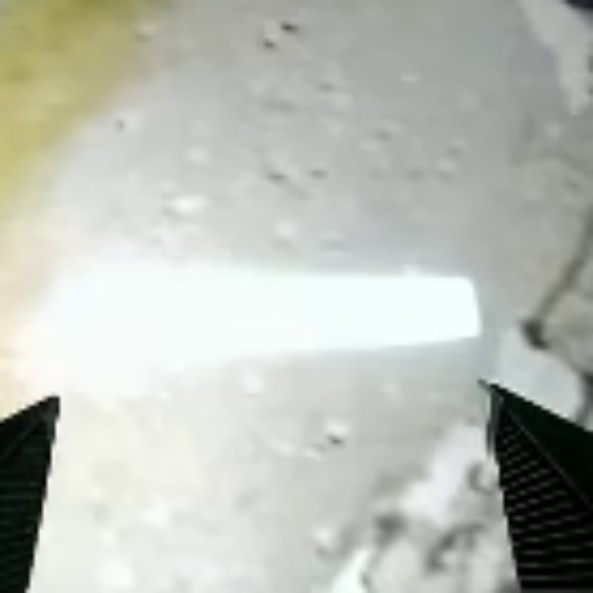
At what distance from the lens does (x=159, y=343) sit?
447mm

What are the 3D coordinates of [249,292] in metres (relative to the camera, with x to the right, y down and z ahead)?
(-0.021, -0.002, 0.467)

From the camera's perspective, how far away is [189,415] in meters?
0.447

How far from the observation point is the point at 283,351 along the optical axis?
1.535 feet

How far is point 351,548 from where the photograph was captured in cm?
46.4

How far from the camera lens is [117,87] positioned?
461 mm

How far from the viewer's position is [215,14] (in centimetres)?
48.7

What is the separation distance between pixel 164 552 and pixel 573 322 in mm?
238

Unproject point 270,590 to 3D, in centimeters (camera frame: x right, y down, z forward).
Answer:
(-1.1, 12.8, 44.8)

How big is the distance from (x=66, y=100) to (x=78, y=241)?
0.211ft

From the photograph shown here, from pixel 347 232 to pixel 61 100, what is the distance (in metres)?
0.146

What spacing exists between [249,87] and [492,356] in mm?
176

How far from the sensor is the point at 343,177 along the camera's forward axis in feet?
1.626

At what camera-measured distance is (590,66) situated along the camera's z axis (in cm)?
56.5

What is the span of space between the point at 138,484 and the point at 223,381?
5.8 cm

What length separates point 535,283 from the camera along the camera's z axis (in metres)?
0.524

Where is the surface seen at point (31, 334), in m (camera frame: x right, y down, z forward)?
(-0.111, 0.016, 0.426)

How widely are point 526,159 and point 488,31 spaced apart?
2.82 inches
